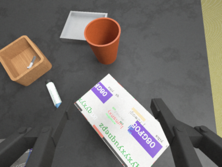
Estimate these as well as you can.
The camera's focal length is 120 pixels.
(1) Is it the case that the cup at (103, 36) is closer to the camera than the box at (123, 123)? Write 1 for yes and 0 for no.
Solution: 0
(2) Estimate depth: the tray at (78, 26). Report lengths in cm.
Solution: 34.1
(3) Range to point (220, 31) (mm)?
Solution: 1406
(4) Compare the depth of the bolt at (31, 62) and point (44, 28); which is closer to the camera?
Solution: bolt at (31, 62)
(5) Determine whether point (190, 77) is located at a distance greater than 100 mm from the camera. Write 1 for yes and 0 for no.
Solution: 1
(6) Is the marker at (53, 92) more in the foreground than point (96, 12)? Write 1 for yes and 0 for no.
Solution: 1
